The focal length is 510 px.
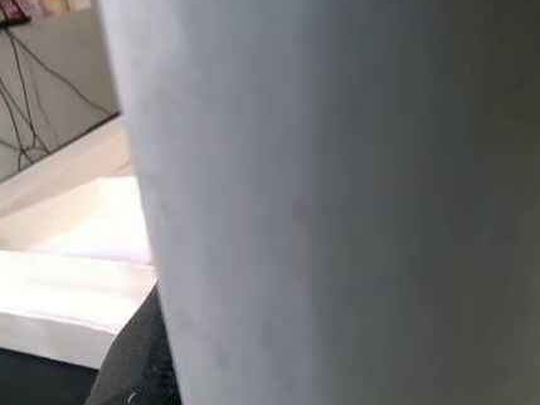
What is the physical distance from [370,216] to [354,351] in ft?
0.050

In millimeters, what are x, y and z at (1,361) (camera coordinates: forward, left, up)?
(296, 149, -88)

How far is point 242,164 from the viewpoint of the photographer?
0.155ft

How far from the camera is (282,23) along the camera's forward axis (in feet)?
0.136

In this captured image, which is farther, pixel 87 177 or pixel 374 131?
pixel 87 177

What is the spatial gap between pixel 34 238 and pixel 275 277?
1.393 feet

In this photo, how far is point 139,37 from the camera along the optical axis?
0.047 metres

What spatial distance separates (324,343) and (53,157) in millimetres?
544

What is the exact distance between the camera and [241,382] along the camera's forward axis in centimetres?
5.8

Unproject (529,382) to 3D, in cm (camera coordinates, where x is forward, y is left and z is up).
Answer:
(5.4, -2.8, -1.9)

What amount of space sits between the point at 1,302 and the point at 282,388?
32.1cm

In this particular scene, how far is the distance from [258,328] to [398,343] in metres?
0.014

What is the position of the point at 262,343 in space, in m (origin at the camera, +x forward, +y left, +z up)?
(0.055, 0.001, -0.015)

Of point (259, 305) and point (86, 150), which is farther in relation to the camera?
point (86, 150)

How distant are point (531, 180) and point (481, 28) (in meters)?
0.014

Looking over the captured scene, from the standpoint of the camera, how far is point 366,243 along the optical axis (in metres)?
0.048

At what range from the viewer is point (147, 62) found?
1.87 inches

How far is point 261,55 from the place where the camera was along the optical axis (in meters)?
0.043

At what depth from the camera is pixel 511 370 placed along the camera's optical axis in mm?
53

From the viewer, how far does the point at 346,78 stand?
0.140ft
